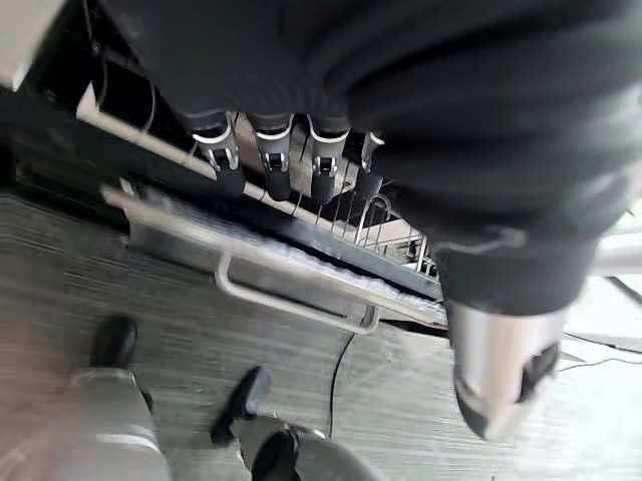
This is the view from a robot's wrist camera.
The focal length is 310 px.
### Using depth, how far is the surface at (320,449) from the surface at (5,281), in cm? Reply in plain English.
My estimate is 60.6 centimeters.

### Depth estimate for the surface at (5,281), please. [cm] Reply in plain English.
The depth is 54.2 centimeters.

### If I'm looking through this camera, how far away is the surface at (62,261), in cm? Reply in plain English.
I'd say 58.2 centimeters.

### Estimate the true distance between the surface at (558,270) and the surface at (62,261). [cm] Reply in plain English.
Straight line: 74.7 centimeters.

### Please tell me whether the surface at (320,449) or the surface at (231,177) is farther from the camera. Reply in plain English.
the surface at (320,449)

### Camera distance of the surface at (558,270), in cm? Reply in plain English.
6.2 centimeters, roughly.

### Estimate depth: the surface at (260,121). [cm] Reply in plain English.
Around 12.4 centimeters.

